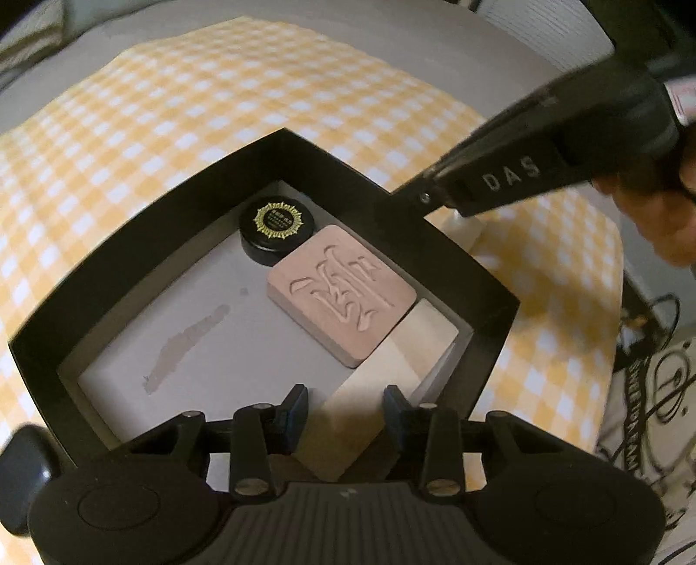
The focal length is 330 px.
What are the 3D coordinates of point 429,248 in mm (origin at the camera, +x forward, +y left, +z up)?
(180, -47, 39)

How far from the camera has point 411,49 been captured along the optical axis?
450 mm

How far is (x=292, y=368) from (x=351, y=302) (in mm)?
52

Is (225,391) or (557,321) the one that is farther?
(557,321)

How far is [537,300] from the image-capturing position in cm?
25.4

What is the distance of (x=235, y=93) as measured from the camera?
0.281m

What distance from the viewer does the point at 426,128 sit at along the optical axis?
32.6 cm

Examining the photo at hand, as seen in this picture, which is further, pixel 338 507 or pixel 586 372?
pixel 586 372

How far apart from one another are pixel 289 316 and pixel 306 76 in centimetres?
32.6

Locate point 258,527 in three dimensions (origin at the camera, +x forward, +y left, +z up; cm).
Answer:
(4.8, 1.6, -3.8)

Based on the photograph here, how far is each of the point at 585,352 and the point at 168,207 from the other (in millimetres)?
349

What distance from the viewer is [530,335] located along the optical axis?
23.6 cm

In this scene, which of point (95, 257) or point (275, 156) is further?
point (275, 156)

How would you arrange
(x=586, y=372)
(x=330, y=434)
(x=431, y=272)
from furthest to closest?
(x=586, y=372), (x=431, y=272), (x=330, y=434)

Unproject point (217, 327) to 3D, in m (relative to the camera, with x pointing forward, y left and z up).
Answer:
(0.185, 0.078, -0.006)

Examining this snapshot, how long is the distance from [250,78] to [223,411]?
0.364m

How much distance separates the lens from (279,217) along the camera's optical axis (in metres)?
0.206

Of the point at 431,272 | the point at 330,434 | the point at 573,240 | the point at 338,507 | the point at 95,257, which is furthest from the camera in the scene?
the point at 573,240

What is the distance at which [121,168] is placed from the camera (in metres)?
0.216

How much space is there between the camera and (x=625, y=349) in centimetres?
27.1

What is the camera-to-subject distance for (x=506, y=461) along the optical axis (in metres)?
0.068

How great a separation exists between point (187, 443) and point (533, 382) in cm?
23.6

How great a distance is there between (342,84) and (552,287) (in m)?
0.339
